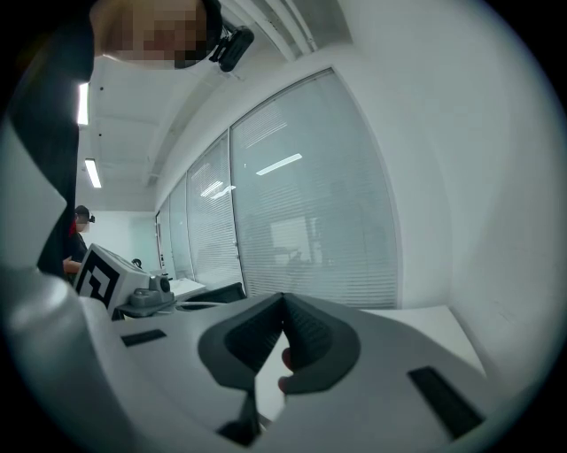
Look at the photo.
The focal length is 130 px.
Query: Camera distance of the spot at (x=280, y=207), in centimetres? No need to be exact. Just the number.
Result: 85
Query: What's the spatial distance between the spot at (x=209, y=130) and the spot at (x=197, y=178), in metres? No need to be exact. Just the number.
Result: 0.66
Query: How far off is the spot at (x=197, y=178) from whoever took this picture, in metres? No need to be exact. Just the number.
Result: 1.51
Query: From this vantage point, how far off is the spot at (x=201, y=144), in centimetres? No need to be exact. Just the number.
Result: 149
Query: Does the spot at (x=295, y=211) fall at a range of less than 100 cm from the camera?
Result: Yes.
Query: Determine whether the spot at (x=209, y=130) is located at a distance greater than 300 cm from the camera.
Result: No.
